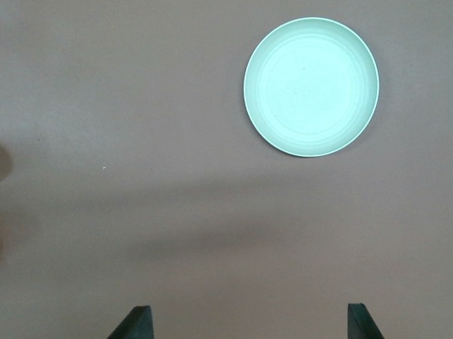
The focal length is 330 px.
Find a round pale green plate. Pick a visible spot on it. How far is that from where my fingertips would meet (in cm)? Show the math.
Where the fingertips would meet: at (250, 310), depth ≈ 16.4 cm
Round pale green plate: at (310, 82), depth ≈ 56.3 cm
Forward = object depth − fingertip depth = 56.3 − 16.4 = 39.9 cm
Right of the fingertips ≈ 7.6 cm
Down from the fingertips ≈ -24.3 cm
Straight-line distance = √(forward² + right² + down²) = √(39.9² + 7.6² + (-24.3)²) = 47.3 cm
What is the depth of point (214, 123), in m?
0.585
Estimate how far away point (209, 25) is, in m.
0.556
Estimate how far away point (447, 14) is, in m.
0.540
